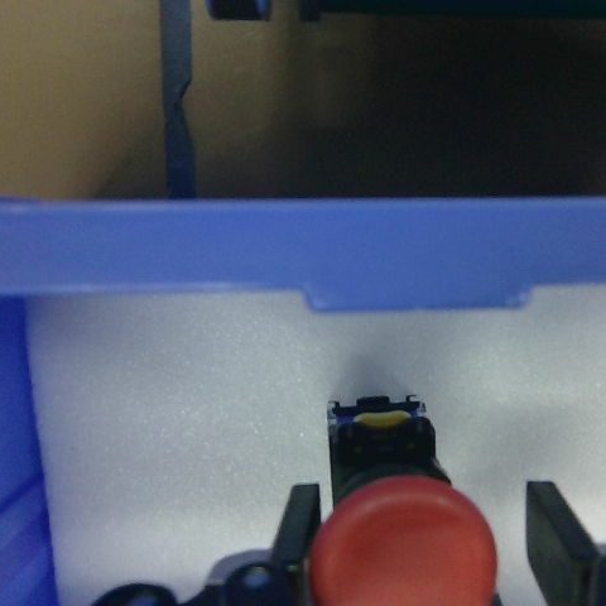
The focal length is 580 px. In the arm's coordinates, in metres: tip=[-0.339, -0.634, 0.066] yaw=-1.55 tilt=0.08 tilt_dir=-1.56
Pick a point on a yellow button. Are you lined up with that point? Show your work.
Yellow button: pixel (371, 419)
Going straight down, the gripper lands at: (423, 518)
Offset right in the image ≈ -0.013 m
Offset up in the image ≈ 0.026 m
Image right, in the arm's axes = (cos(yaw), sin(yaw)) = (cos(-1.55), sin(-1.55)) = (0.021, -1.000)
Image up, in the arm's axes = (-sin(yaw), cos(yaw)) = (1.000, 0.021)
Move = offset right · image right + offset up · image up = -0.013 · (0.021, -1.000) + 0.026 · (1.000, 0.021) = (0.026, 0.014) m
New position = tip + move = (-0.339, -0.634) + (0.026, 0.014) = (-0.313, -0.620) m
Distance to move = √(0.026² + 0.014²) = 0.030 m
Lined up (within 0.02 m)? 0.030 ≥ 0.02, so no
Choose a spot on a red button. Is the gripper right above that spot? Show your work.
Red button: pixel (405, 542)
Going straight down, the gripper lands at: (423, 518)
Offset right in the image ≈ -0.009 m
Offset up in the image ≈ 0.010 m, ignoring height (the point only appears below the landing spot because of the viewpoint)
Image right, in the arm's axes = (cos(yaw), sin(yaw)) = (cos(-1.55), sin(-1.55)) = (0.021, -1.000)
Image up, in the arm's axes = (-sin(yaw), cos(yaw)) = (1.000, 0.021)
Move = offset right · image right + offset up · image up = -0.009 · (0.021, -1.000) + 0.010 · (1.000, 0.021) = (0.010, 0.009) m
New position = tip + move = (-0.339, -0.634) + (0.010, 0.009) = (-0.329, -0.625) m
Distance to move = √(0.010² + 0.009²) = 0.013 m
Lined up (within 0.02 m)? 0.013 < 0.02, so yes
